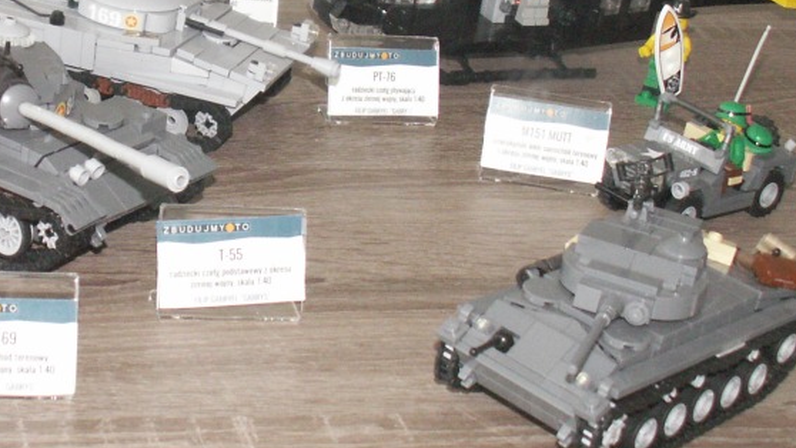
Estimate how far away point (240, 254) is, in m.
0.604
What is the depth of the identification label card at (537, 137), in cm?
75.6
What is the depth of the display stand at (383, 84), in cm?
80.8
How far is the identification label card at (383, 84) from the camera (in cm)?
80.8
